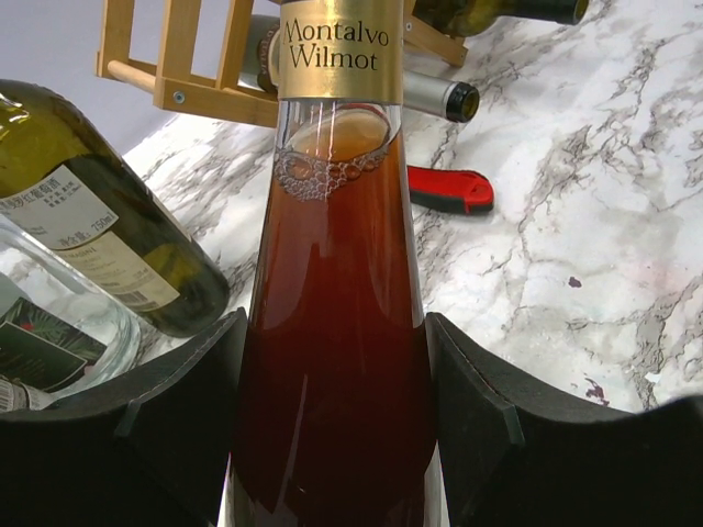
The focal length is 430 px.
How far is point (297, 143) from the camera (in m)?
0.11
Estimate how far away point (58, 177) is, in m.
0.24
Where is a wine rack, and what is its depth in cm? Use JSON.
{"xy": [179, 90], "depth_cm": 28.3}
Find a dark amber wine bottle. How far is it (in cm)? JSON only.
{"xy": [69, 191], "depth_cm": 24.5}
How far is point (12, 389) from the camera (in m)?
0.26
